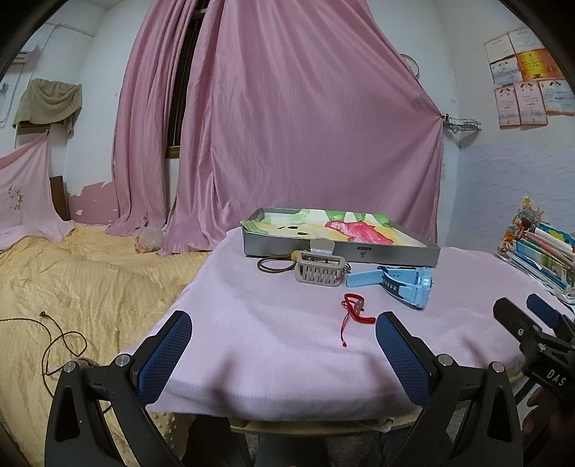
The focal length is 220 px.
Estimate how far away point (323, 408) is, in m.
0.12
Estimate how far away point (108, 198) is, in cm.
136.6
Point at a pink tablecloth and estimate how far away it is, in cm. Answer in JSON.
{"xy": [273, 323], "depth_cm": 18.9}
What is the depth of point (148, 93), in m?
0.99
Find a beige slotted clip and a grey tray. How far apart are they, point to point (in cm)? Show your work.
Beige slotted clip: pixel (319, 273), depth ~ 25.8 cm
Grey tray: pixel (341, 248), depth ~ 31.7 cm
Gap in the image plane ~ 5.3 cm
Depth gap = 31.7 - 25.8 = 5.9 cm
Total distance = sqrt(gap in the image plane**2 + depth gap**2) = sqrt(5.3**2 + 5.9**2) = 7.9 cm
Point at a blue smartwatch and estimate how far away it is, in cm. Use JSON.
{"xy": [403, 285], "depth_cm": 22.3}
